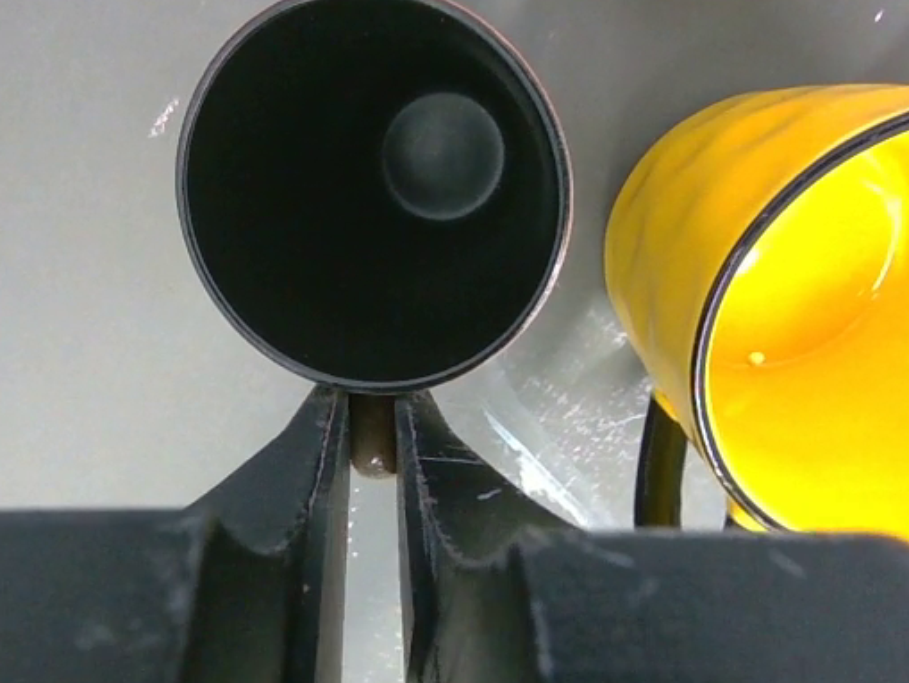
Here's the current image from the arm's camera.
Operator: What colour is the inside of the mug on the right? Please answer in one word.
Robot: Yellow
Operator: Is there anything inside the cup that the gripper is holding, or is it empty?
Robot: It looks empty
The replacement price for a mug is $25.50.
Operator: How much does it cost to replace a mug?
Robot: $25.50
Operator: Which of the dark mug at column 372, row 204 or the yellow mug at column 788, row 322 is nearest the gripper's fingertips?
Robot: dark mug
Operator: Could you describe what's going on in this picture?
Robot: A dark gripper with two jaws is closed around the handle of a mug with a black interior, seen from above. To the right, a yellow mug with a dark rim and handle is partly in view. Both are over a grey, scuffed surface.
